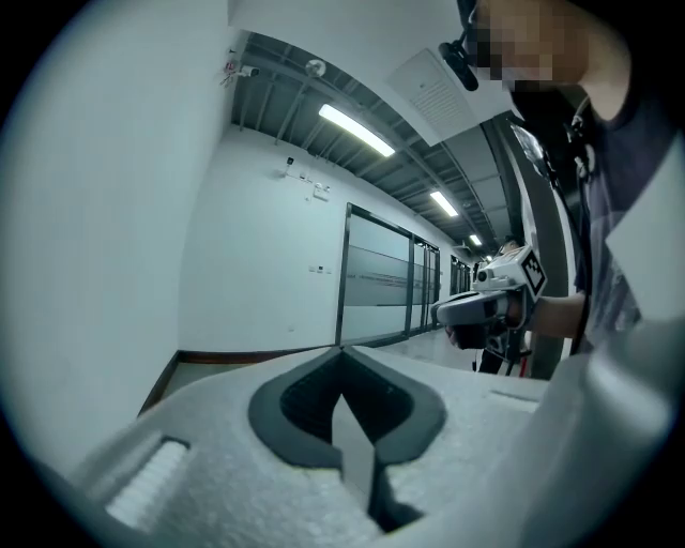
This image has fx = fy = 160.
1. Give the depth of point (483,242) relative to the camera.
The distance between the lens and point (483,242) is 4635 millimeters.
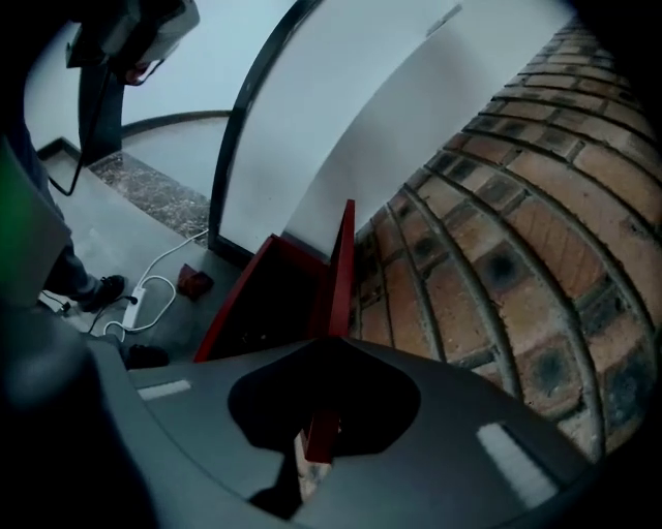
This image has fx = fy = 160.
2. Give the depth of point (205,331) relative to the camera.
The distance between the lens and point (205,331) is 587 millimeters.
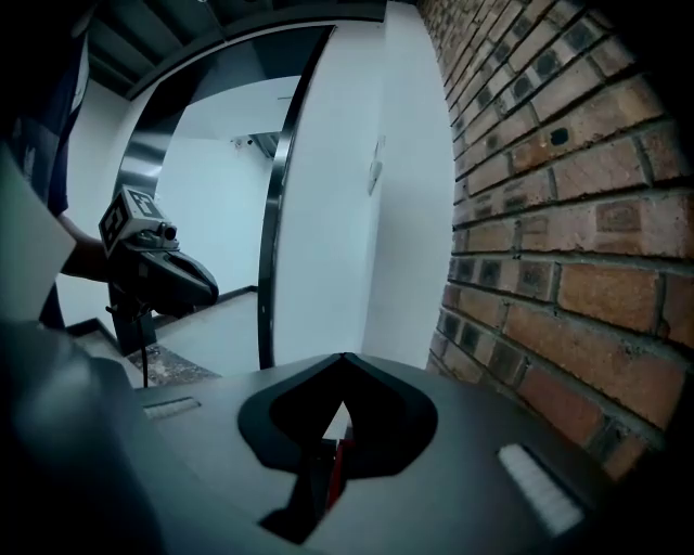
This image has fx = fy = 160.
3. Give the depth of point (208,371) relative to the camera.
The distance between the lens and point (208,371) is 1035 millimeters.
